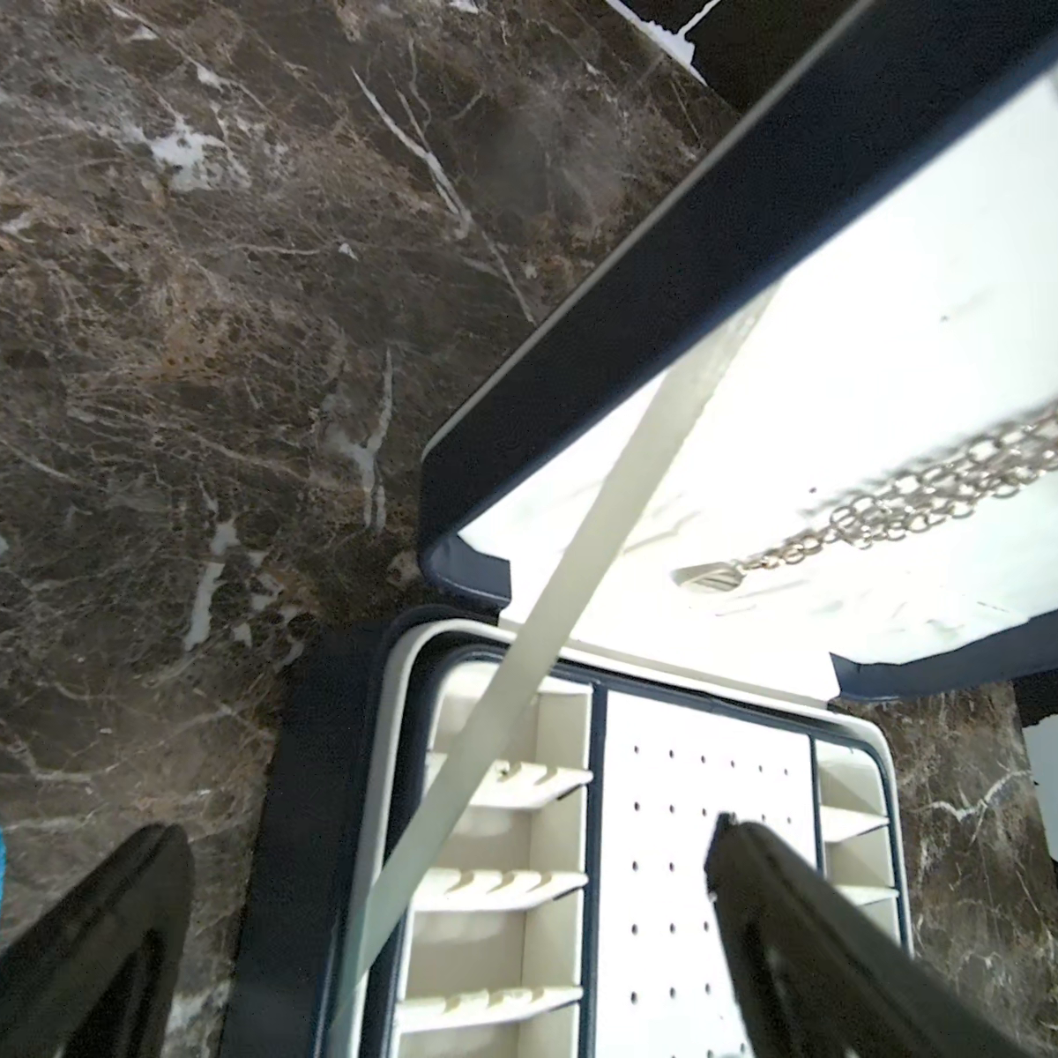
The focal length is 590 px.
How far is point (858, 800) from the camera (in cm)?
23.1
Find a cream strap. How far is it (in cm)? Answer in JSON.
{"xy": [579, 569], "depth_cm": 9.3}
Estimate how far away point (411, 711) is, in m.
0.140
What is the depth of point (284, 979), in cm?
14.0
